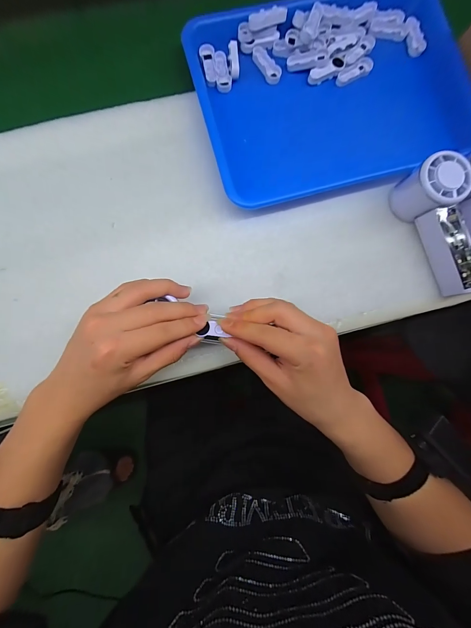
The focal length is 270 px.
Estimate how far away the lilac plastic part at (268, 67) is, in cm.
35.7
